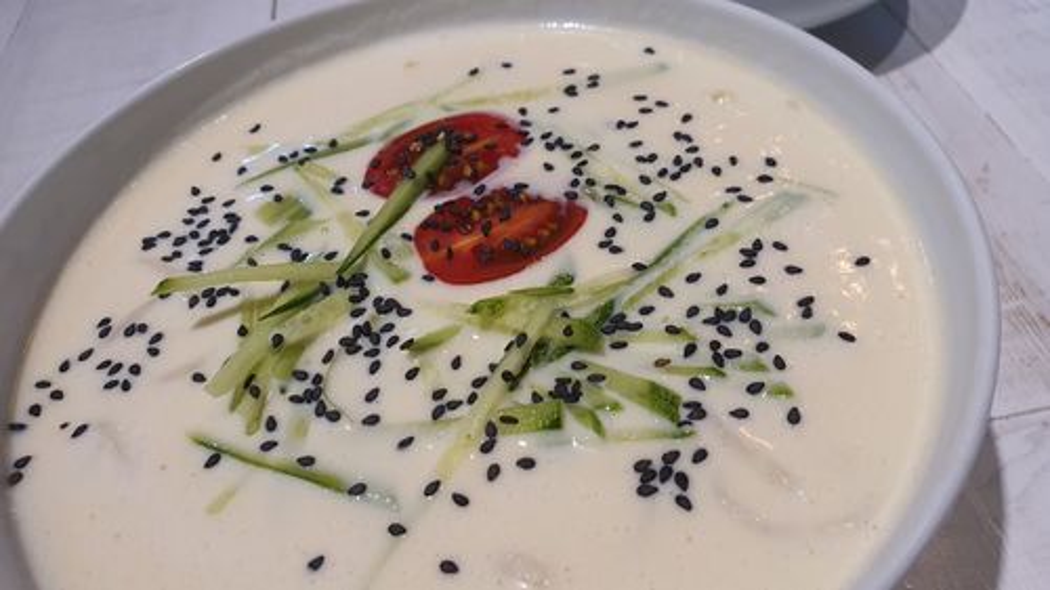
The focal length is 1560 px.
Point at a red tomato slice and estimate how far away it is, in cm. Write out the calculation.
Pixel: (494, 236)
Opposite edges: (416, 250), (586, 215)
Size in the image = √((586 − 416)² + (250 − 215)²) = 174 px
Physical size ≈ 3.5 cm
Distance from the camera = focal length × physical size / size in the image = 1560 × 3.5 / 174 = 31.4 cm
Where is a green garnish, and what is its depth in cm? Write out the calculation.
Pixel: (292, 471)
Opposite edges: (190, 437), (397, 504)
Size in the image = √((397 − 190)² + (504 − 437)²) = 218 px
Physical size ≈ 3.8 cm
Distance from the camera = focal length × physical size / size in the image = 1560 × 3.8 / 218 = 27.2 cm
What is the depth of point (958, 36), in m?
0.39
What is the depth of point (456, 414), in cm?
28.2
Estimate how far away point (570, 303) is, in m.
0.30
